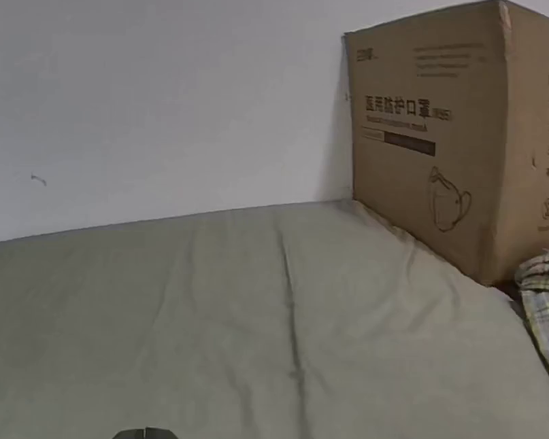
Q1. The surface at <321, 218> or the surface at <364, 406>: which one is farther away from the camera? Answer in a sentence.
A1. Given the surface at <321, 218> and the surface at <364, 406>, the farther one from the lens is the surface at <321, 218>.

Q2. Checking: how far is the surface at <271, 211> from my camera right now? Answer in a sentence.
A2. Judging by eye, the surface at <271, 211> is 42.2 in from the camera.

Q3. Estimate how far from the lens the surface at <425, 24> is. Answer in a sentence.
A3. The surface at <425, 24> appears at a camera distance of 29.0 in.

Q4. Camera distance of the surface at <69, 24>? Answer in a sentence.
A4. The depth of the surface at <69, 24> is 33.3 in.

